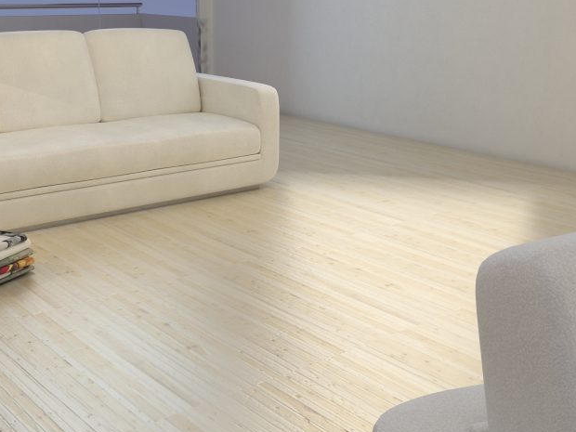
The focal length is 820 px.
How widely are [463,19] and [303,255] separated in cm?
277

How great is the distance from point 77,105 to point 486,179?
2377 mm

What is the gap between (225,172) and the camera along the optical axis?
4422 millimetres

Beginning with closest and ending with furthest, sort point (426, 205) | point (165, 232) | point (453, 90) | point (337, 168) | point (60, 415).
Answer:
point (60, 415), point (165, 232), point (426, 205), point (337, 168), point (453, 90)

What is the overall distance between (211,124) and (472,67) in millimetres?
2086

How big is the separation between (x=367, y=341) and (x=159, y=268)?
3.44 ft

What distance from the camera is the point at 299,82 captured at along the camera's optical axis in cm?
699

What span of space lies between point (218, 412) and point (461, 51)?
4009 millimetres

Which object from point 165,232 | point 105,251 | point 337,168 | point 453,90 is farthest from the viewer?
point 453,90

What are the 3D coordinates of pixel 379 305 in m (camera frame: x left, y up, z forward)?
(-0.33, -0.32, 2.98)

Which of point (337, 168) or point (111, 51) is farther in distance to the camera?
point (337, 168)

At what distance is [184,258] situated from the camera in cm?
346

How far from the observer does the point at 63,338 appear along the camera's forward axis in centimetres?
269

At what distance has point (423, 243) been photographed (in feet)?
12.1

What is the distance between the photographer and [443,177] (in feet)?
16.2

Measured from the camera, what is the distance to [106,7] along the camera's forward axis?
7176 millimetres

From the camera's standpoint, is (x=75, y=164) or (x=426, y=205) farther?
(x=426, y=205)

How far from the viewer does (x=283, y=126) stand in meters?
6.59

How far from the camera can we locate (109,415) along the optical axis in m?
2.22

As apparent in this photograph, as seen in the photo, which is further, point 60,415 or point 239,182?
point 239,182

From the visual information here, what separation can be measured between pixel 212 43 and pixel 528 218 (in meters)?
4.58

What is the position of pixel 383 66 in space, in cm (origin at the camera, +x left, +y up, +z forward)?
(-72, 113, 621)

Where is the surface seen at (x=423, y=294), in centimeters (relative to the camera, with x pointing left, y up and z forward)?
(-51, -29, 309)
